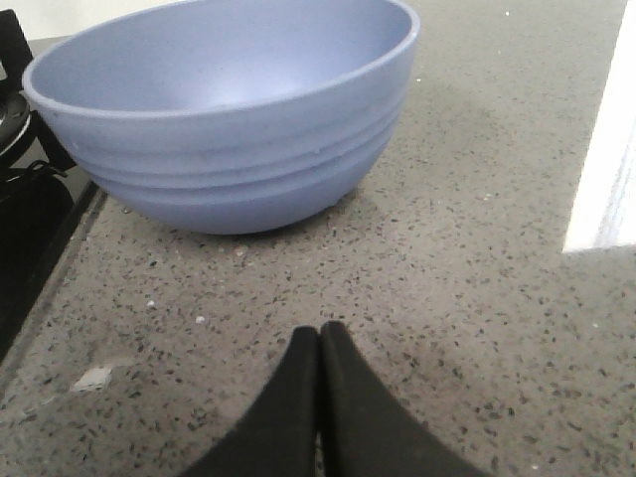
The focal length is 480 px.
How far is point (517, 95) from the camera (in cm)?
29.2
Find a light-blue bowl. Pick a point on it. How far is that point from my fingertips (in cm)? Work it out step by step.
Where the fingertips would meet: pixel (324, 360), depth ≈ 11.7 cm
Light-blue bowl: pixel (230, 109), depth ≈ 13.3 cm
Ahead = object depth - fingertip depth = 13.3 - 11.7 = 1.6 cm
Right of the fingertips ≈ -2.6 cm
Down from the fingertips ≈ -6.4 cm
Total distance = √(ahead² + right² + down²) = √(1.6² + (-2.6)² + (-6.4)²) = 7.1 cm
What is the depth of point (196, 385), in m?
0.152
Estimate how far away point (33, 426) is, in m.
0.145
